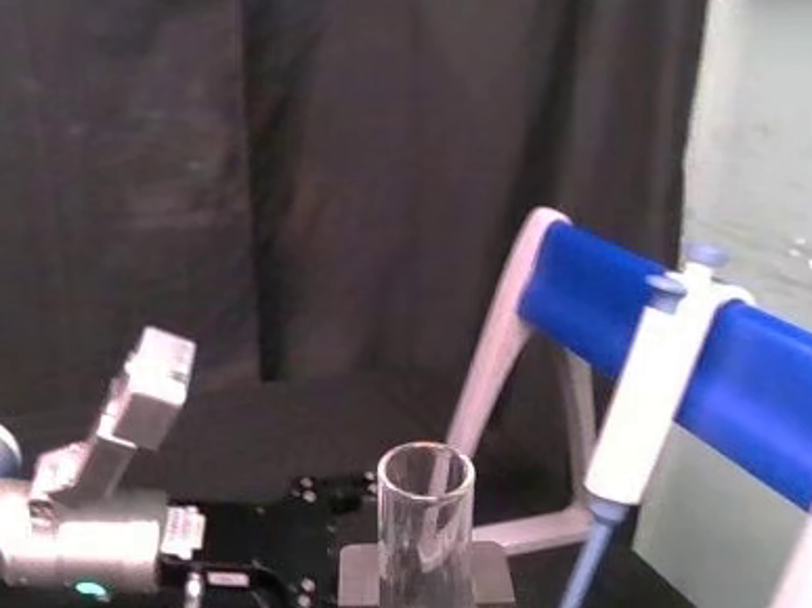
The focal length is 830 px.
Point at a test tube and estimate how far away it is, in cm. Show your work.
Location: (424, 476)
Opposite edges: (380, 590), (471, 590)
Apparent size = 471 - 380 = 91 px
Actual size ≈ 1.5 cm
Depth = focal length × actual size / apparent size = 830 × 1.5 / 91 = 13.7 cm
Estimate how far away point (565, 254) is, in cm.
53.3
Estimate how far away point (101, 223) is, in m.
0.80
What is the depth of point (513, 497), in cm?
72.3
